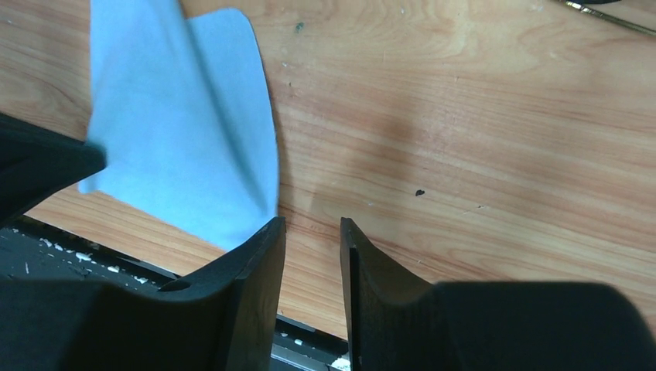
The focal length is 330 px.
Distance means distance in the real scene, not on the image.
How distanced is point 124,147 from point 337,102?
0.401 ft

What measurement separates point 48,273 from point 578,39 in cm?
33.1

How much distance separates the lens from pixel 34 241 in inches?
8.74

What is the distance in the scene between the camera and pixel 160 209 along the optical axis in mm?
193

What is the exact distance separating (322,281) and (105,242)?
0.463 feet

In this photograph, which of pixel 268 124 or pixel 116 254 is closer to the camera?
pixel 268 124

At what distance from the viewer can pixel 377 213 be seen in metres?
0.17

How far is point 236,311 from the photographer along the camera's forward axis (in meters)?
0.07

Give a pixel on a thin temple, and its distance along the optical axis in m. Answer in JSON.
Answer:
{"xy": [606, 16], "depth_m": 0.127}

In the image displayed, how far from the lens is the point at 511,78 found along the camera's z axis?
139 mm

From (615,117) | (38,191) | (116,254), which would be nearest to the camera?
(615,117)

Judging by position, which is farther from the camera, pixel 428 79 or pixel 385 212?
pixel 385 212

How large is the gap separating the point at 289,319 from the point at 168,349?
16.3 centimetres

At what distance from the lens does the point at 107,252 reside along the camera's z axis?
21.6 cm

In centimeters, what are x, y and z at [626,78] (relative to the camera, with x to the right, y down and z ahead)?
(12.0, -4.2, 13.1)

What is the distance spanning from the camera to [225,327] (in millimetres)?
67

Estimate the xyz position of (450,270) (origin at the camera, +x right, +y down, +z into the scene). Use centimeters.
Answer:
(6.4, 4.4, 16.8)

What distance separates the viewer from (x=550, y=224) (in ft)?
0.50
